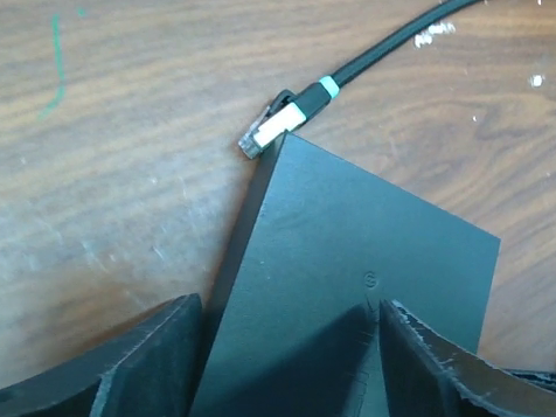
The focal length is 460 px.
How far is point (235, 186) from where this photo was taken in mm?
167

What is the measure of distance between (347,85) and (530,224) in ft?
0.385

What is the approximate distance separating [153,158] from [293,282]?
0.064 m

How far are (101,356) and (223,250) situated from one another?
2.80 inches

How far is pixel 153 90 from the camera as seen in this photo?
16.2 centimetres

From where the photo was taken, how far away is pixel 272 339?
13.4 cm

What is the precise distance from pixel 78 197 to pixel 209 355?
66 mm

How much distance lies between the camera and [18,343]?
0.450ft

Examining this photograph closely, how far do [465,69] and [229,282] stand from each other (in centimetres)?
15.8

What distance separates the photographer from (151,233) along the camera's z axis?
0.508ft

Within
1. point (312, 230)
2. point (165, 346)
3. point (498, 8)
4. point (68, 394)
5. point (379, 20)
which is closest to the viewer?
point (68, 394)

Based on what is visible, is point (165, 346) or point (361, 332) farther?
point (361, 332)

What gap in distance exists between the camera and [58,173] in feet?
0.485

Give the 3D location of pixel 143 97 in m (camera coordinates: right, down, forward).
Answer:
(-0.045, -0.037, 0.160)

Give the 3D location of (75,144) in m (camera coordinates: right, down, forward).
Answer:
(-0.064, -0.020, 0.151)

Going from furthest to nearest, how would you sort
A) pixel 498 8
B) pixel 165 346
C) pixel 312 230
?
pixel 498 8 > pixel 312 230 > pixel 165 346

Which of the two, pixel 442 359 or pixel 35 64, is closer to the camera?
pixel 442 359

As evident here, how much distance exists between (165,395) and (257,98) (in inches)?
4.31

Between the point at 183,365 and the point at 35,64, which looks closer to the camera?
the point at 183,365

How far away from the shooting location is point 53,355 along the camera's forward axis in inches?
5.50

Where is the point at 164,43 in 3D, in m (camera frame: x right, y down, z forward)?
(-0.040, -0.057, 0.166)

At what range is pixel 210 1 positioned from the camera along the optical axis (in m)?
0.174

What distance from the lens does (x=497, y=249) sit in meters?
0.170
